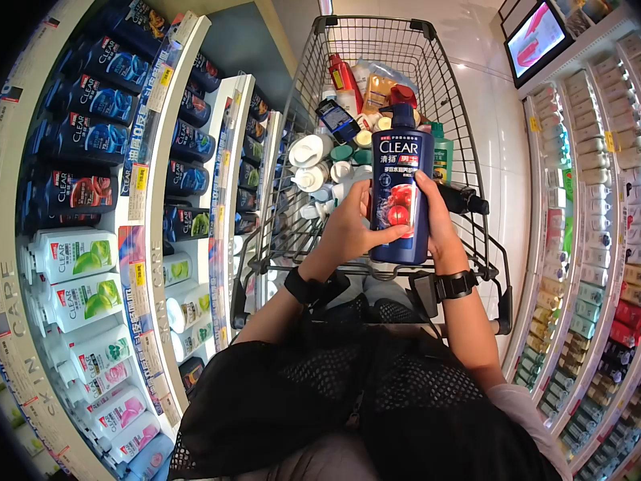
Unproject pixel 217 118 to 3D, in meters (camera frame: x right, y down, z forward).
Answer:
(-0.321, -0.370, 0.640)

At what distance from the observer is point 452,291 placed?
0.306 metres

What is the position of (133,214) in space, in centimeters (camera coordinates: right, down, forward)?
(-32.3, -4.6, 33.1)

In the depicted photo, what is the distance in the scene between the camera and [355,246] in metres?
0.310

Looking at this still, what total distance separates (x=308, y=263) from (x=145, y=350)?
1.205 ft

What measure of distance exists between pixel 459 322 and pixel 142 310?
1.760ft

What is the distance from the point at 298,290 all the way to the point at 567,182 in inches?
68.35

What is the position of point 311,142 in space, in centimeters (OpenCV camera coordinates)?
(-2.2, -22.0, 52.6)

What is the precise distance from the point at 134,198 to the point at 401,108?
45.3cm

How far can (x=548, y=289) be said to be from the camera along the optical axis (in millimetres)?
952

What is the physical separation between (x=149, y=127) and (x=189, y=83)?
0.344 meters

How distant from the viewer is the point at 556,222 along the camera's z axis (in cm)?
92.6

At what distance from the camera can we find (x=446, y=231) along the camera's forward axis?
0.299 metres

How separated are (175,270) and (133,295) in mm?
275

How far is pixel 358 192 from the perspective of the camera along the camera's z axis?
1.072ft

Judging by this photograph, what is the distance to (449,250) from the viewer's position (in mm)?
306

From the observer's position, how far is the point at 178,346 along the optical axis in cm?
50.8

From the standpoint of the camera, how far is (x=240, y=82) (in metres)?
0.617
